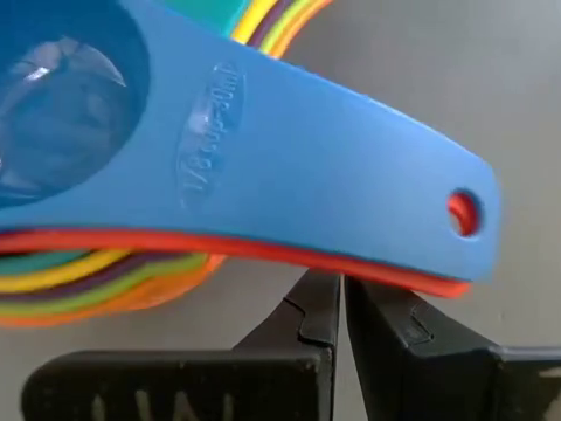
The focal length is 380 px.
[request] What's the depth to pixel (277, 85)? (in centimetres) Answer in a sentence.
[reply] In this image, the depth of pixel (277, 85) is roughly 6.8 cm.
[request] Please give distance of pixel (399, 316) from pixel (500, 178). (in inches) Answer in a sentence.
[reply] Pixel (399, 316) and pixel (500, 178) are 4.0 in apart.
